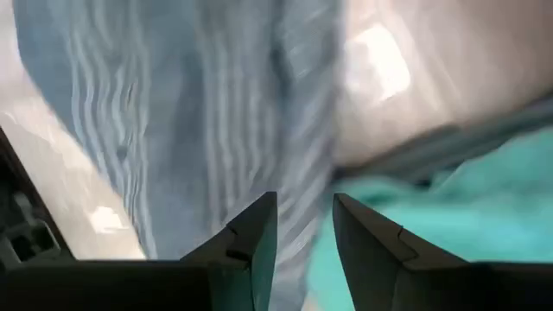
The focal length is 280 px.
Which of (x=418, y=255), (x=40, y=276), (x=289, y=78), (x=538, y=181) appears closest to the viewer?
(x=40, y=276)

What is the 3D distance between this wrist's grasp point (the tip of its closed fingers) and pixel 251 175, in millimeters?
194

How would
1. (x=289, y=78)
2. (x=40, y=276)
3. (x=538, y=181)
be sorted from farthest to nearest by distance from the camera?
(x=289, y=78)
(x=538, y=181)
(x=40, y=276)

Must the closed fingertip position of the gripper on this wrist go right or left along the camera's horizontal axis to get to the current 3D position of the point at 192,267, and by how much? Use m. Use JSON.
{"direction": "left", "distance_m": 0.021}

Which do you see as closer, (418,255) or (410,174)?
(418,255)

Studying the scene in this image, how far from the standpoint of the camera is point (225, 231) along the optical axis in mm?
73

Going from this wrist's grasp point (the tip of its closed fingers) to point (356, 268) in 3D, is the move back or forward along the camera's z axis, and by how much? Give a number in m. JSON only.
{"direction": "back", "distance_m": 0.026}

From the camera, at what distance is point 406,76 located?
25.8 cm

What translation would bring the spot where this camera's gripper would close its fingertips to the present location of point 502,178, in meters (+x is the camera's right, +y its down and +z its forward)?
(0.157, -0.002, 0.097)

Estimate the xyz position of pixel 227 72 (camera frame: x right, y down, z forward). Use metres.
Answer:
(-0.050, -0.083, 0.280)

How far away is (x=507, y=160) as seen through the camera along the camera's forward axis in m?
0.206

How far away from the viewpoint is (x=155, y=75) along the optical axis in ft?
0.913

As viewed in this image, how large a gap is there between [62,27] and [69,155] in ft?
0.494

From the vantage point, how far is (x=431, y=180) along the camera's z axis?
0.737ft

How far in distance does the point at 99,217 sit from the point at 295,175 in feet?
0.844

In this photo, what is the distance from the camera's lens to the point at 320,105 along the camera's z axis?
0.278m

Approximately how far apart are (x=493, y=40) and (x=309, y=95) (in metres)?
0.164

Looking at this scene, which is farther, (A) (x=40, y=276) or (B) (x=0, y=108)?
(B) (x=0, y=108)

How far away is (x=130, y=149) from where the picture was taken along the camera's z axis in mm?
297

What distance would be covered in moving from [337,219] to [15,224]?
1.303ft

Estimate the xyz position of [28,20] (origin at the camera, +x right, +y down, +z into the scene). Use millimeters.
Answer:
(-259, -142, 290)

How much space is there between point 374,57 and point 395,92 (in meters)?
0.038

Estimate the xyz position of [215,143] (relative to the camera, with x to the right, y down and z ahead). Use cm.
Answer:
(-6.5, -1.3, 29.4)

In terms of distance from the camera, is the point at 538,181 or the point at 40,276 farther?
the point at 538,181

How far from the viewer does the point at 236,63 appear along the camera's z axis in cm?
27.9

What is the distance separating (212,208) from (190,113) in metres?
0.105

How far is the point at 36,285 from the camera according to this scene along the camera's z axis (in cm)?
3.4
